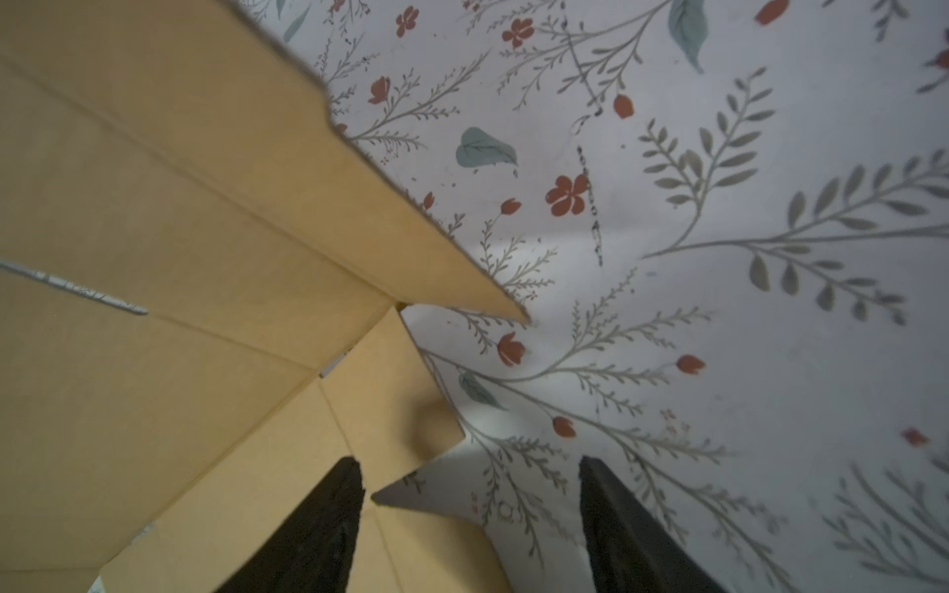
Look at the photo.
How far across, left or right, is the cardboard seen at (x=186, y=190) from the jaws? (in centimetres) Round it.
7 cm to the left
Range to the cardboard seen at (x=186, y=190)? (in centimetres) Round it.
8 cm
Per the end effector's camera, does it need to go up or down to point at the cardboard seen at (x=186, y=190)?
up
